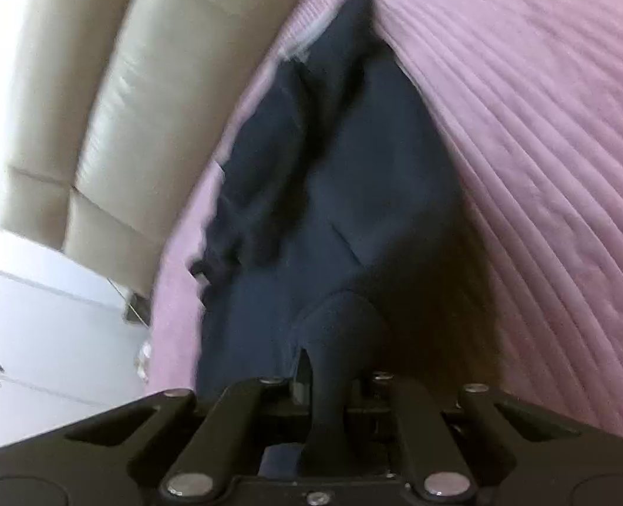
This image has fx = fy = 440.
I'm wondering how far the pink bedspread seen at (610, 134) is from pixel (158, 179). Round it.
Roughly 106 centimeters in a straight line.
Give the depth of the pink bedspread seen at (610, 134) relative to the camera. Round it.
The camera is 18 centimeters from the pink bedspread seen at (610, 134).
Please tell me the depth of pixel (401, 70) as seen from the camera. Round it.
Roughly 37 centimeters.
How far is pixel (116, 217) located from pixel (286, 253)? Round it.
Around 87 centimeters, point to point.
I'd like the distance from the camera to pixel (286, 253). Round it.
Approximately 48 centimeters.
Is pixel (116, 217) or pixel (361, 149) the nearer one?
pixel (361, 149)
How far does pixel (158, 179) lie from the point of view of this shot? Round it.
About 107 centimeters from the camera.
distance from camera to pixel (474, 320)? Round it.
Roughly 23 centimeters from the viewpoint.
